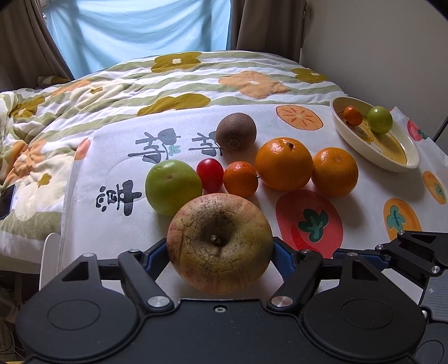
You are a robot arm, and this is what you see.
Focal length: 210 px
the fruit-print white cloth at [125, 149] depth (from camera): 252 mm.
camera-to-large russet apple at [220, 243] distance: 121 mm.
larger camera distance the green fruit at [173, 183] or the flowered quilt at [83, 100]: The flowered quilt.
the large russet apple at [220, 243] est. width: 63 mm.
